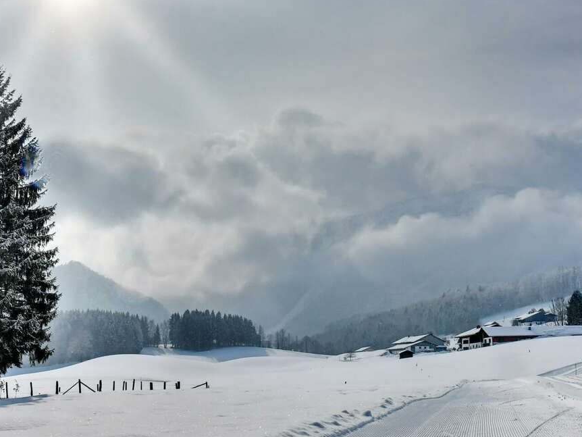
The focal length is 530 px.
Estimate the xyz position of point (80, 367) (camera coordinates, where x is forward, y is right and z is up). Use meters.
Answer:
(77.21, -27.76, -19.99)

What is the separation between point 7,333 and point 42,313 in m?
2.19

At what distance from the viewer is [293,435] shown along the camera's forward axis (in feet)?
24.4

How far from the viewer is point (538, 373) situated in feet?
141

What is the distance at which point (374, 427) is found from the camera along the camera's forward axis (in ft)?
30.0

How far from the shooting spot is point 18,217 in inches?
906

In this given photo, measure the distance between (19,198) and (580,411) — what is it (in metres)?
21.9

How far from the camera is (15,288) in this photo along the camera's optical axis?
22.6 metres

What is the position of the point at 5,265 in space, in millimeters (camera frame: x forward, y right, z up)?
(20967, -10112, -1686)

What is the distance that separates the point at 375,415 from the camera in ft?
35.3

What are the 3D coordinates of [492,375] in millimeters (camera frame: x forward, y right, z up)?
(47499, 18747, -14533)

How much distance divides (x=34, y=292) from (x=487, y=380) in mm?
28077

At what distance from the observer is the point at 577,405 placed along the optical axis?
11231 millimetres

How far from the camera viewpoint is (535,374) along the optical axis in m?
42.1

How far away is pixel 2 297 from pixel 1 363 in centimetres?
384

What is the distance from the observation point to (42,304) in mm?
24975
